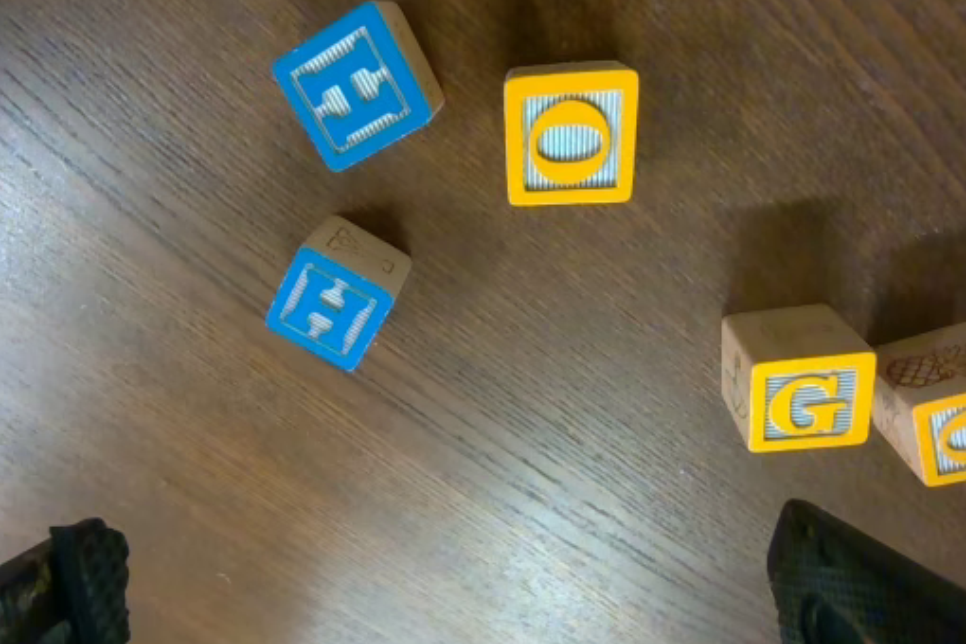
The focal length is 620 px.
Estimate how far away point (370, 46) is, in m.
0.141
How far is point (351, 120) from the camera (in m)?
0.149
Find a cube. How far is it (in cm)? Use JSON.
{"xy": [955, 381], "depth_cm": 16.4}
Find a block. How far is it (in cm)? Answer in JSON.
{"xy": [796, 357], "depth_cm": 16.3}
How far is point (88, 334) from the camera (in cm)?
23.1
